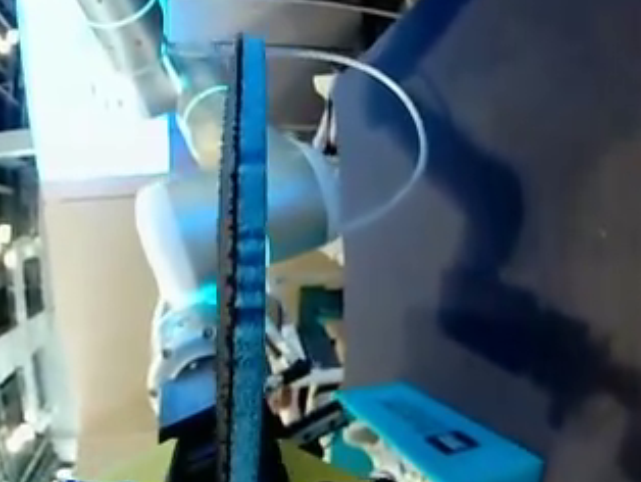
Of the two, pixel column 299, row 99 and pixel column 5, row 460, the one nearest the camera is pixel column 299, row 99.
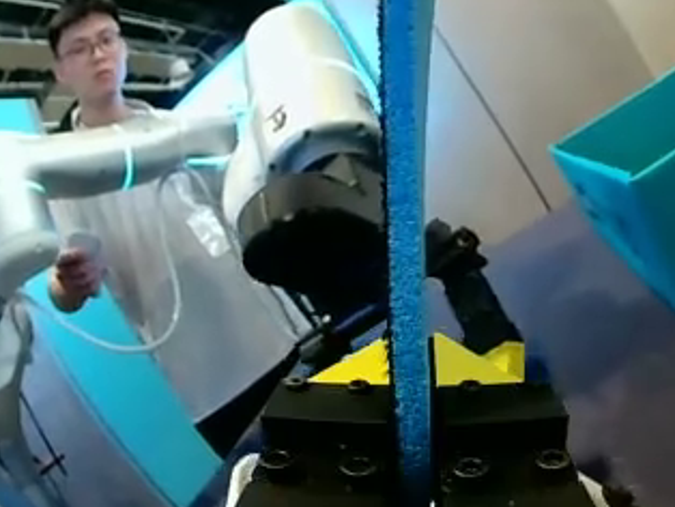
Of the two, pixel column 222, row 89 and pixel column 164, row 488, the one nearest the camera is pixel column 222, row 89.
